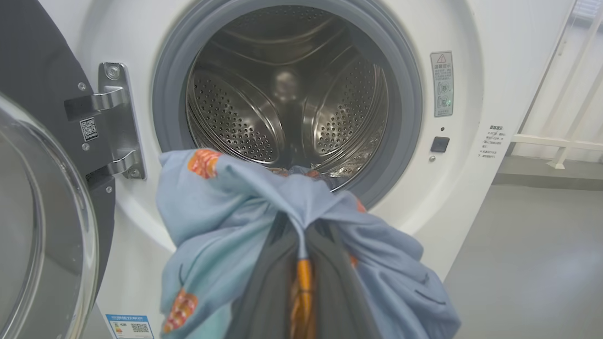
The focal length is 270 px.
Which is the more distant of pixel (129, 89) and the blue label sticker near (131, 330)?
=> The blue label sticker near (131, 330).
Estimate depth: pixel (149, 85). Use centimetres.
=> 29.6 centimeters.
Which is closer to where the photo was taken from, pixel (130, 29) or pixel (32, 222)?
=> Pixel (32, 222).
